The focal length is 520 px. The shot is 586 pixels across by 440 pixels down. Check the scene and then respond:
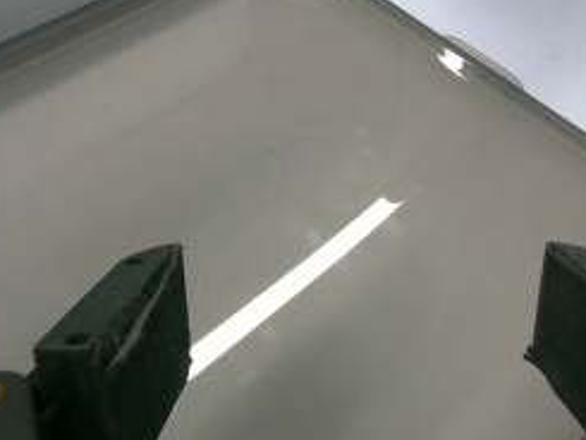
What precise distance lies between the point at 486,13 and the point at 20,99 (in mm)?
196

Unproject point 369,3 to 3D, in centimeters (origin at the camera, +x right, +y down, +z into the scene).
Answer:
(3.4, -9.5, 23.0)

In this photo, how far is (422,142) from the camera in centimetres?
19.0

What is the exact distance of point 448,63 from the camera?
0.213 m

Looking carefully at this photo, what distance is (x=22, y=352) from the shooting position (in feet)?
0.459

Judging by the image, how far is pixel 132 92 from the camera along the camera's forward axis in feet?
0.631

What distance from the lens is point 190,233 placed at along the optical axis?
6.42 inches

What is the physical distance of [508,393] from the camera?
141mm

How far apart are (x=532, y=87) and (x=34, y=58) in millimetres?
194

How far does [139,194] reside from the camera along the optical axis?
16.9 cm

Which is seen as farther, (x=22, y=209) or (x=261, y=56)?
(x=261, y=56)

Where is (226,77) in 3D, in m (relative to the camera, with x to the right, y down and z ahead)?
(-0.025, -0.054, 0.200)

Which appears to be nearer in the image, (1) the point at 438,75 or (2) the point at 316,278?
(2) the point at 316,278

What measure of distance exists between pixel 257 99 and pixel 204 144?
0.029 m

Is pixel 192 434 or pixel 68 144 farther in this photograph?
pixel 68 144

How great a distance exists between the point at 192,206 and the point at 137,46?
78 mm

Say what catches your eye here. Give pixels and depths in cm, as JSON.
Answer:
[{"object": "bare tray", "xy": [175, 154], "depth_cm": 17.9}]

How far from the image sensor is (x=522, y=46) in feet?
0.734
